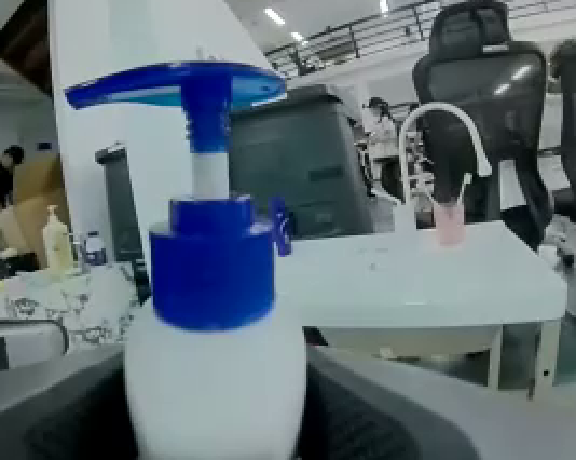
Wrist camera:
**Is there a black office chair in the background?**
Yes, there is.

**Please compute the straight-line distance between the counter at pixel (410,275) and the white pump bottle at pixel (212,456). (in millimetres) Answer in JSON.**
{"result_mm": 635}

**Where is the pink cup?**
The pink cup is on the white surface, next to the curved white faucet.

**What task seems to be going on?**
Gripping or moving a pump bottle

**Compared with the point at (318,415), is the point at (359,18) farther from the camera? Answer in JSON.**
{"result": true}

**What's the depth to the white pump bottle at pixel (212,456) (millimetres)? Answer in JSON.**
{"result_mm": 80}

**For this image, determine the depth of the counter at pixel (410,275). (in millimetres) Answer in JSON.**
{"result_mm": 657}

